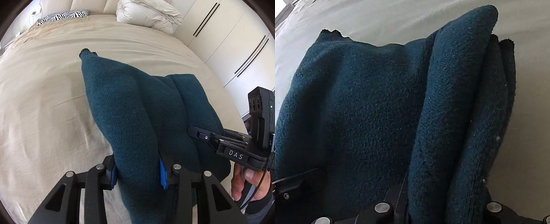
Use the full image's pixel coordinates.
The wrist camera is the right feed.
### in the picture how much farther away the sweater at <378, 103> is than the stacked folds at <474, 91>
51 mm

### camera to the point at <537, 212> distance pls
113 mm

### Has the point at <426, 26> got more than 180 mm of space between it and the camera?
yes

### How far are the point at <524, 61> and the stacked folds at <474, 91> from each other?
133 mm

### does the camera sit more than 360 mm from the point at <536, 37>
no

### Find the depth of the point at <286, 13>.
1437 mm

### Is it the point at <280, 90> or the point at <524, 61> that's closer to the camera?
the point at <524, 61>

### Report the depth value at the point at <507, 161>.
142 mm

